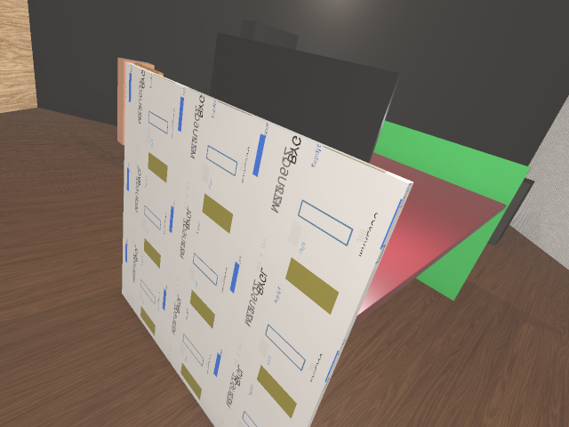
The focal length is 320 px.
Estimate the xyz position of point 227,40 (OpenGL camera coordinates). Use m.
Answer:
(-0.163, 0.491, -0.911)

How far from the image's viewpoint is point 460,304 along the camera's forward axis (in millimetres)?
2187

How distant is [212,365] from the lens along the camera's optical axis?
1067 millimetres

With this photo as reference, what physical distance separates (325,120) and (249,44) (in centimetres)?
32.0

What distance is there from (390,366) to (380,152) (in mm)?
1475

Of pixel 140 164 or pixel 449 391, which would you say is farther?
pixel 449 391

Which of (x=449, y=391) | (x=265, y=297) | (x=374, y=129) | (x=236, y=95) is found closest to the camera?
(x=374, y=129)

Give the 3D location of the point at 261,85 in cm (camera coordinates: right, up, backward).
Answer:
(-6.1, 34.2, -86.0)

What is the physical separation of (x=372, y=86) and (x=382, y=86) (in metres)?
0.023

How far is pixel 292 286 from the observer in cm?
74.4

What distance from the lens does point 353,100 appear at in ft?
2.303

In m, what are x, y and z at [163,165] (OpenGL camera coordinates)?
(-0.408, 0.160, -1.080)

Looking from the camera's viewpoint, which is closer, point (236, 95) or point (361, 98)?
point (361, 98)

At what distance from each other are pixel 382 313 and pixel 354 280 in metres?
1.439

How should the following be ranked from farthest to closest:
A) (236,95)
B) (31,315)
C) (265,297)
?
(31,315) > (236,95) > (265,297)

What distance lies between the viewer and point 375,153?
2411 mm

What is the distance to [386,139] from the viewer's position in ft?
7.704

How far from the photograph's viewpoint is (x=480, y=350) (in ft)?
5.958

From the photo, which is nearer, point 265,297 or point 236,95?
point 265,297

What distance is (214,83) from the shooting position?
0.977 meters

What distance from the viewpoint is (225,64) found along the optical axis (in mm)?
933

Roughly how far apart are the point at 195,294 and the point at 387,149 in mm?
1816

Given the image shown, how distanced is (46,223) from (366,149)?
2.053m
